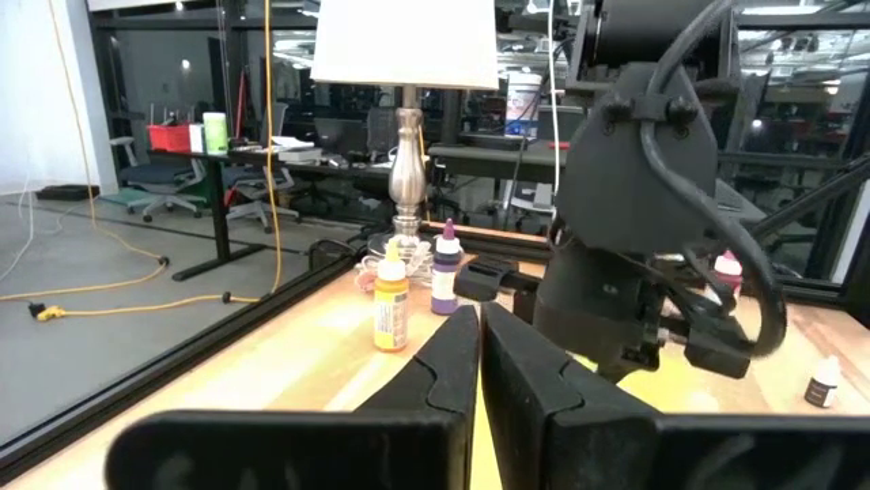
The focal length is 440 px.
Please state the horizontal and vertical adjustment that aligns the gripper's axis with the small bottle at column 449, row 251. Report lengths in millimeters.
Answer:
You'd move 1 mm to the right and 129 mm down.
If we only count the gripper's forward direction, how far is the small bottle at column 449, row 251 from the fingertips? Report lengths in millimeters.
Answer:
That'd be 407 mm.
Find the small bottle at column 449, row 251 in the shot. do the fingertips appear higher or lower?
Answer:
The fingertips are lower in the shot.
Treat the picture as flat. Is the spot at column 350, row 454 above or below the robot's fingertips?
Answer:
The spot at column 350, row 454 appears below the robot's fingertips in the picture.
